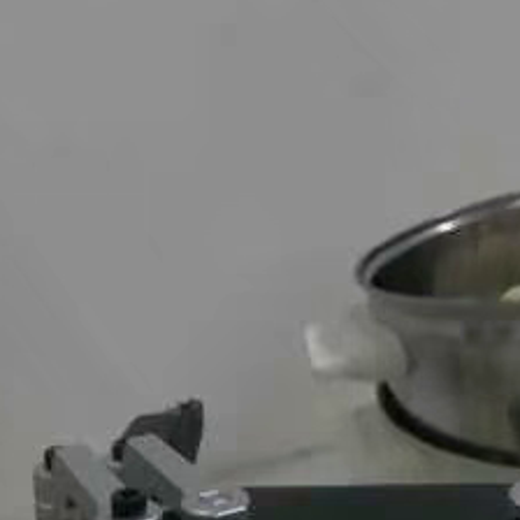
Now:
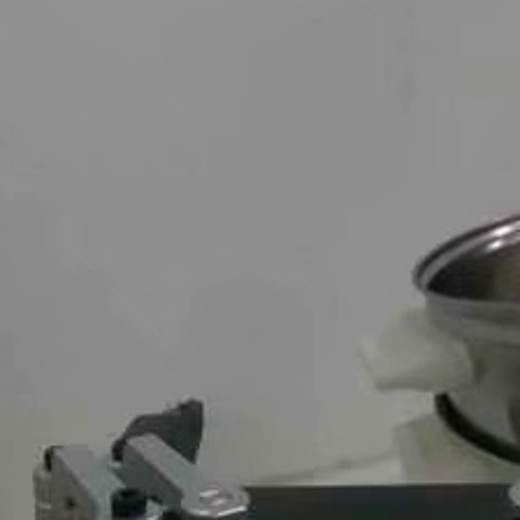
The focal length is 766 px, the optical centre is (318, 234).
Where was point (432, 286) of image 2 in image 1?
[375, 282]
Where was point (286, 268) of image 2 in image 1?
[248, 260]
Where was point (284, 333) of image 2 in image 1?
[245, 323]
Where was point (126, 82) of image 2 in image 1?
[88, 75]
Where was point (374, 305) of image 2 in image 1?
[334, 296]
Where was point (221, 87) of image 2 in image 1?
[183, 81]
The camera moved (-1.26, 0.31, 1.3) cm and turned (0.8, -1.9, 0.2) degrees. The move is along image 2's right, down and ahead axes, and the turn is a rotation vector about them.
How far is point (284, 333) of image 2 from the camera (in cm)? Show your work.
Same point in image 1: (245, 323)
Lens distortion: small
With the camera's turn undone = (245, 323) rotated by (-0.8, 1.9, -0.2) degrees = (271, 334)
Shift in x = 271 - 284 = -13 px
Pixels from centre = 271 - 318 = -47 px
Depth = (focal length * move right - pixels from centre * move ahead) / shift = (766 * (-1.26) - (-47) * 1.3) / (-13) = (-965.16 - (-61.1)) / (-13) = -904.06 / (-13) = 69.5 cm
